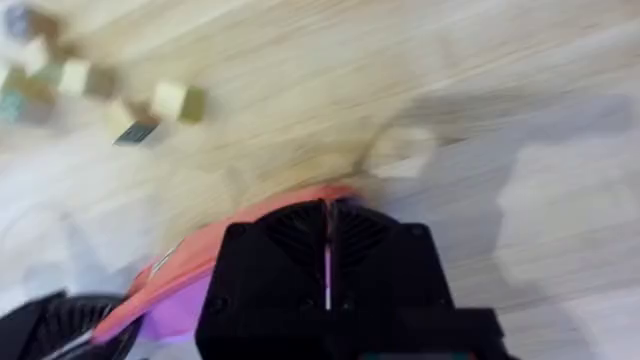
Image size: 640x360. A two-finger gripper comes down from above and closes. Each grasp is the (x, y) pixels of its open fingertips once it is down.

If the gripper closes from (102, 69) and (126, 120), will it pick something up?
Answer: No

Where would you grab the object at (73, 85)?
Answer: [[81, 116], [107, 46]]

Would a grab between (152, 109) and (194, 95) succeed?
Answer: No

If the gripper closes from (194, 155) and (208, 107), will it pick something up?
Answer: No

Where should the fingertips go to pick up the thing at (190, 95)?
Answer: [[180, 141], [191, 71]]

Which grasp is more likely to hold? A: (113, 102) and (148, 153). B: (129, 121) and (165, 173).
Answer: A

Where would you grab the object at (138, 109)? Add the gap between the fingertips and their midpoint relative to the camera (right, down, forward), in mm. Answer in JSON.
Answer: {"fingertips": [[125, 153], [144, 93]], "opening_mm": 62, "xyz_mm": [-186, -50, 359]}

